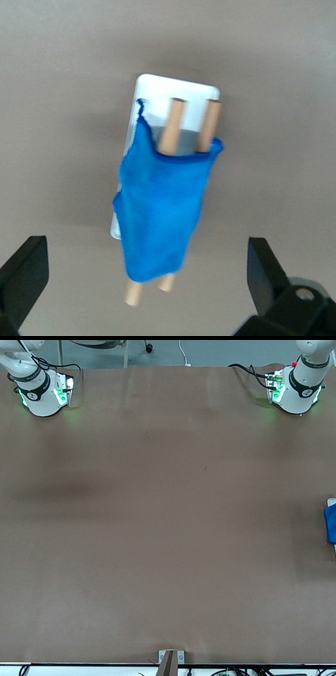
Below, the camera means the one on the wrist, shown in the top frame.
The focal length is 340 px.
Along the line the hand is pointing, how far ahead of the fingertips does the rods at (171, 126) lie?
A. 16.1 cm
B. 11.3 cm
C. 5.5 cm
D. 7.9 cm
A. 16.1 cm
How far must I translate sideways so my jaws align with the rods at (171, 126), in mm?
Right: 12 mm
